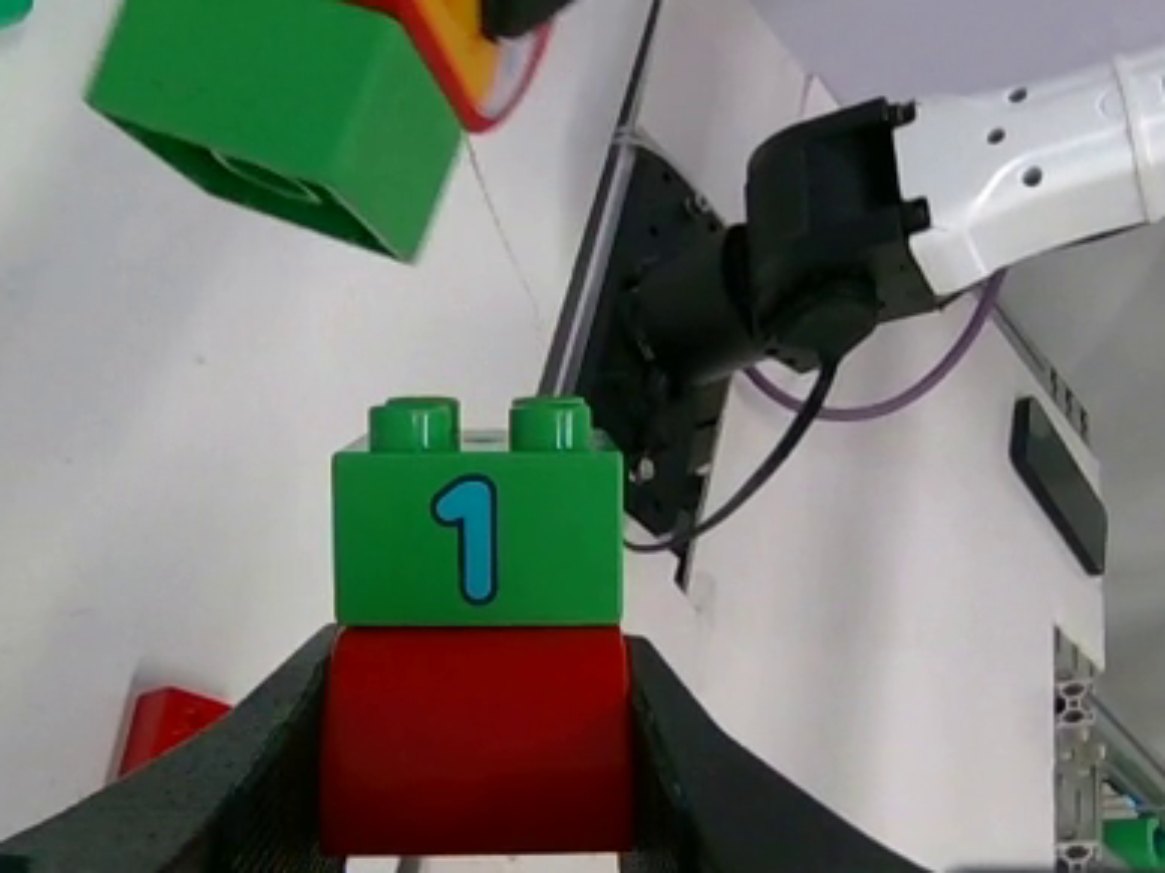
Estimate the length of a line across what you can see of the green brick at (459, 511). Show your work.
True size ≈ 3.0 cm
Edge pixels: (335, 511), (621, 511)
Apparent size = 621 - 335 = 286 px
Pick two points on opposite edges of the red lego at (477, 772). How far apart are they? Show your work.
True size ≈ 2.2 cm
Edge pixels: (476, 632), (478, 854)
Apparent size = sqrt((478 - 476)^2 + (854 - 632)^2) = 222 px
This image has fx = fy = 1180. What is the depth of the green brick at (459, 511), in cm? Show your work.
Distance from the camera = focal length * true size / apparent size = 1180 * 3.0 / 286 = 12.4 cm
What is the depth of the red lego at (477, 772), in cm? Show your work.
Distance from the camera = focal length * true size / apparent size = 1180 * 2.2 / 222 = 11.7 cm
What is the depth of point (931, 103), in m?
0.440
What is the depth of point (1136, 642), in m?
1.357
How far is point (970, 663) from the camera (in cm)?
76.2
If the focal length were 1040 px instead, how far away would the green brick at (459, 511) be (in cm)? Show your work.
Distance from the camera = focal length * true size / apparent size = 1040 * 3.0 / 286 = 10.9 cm
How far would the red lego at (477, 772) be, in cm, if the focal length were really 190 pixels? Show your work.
Distance from the camera = focal length * true size / apparent size = 190 * 2.2 / 222 = 1.9 cm
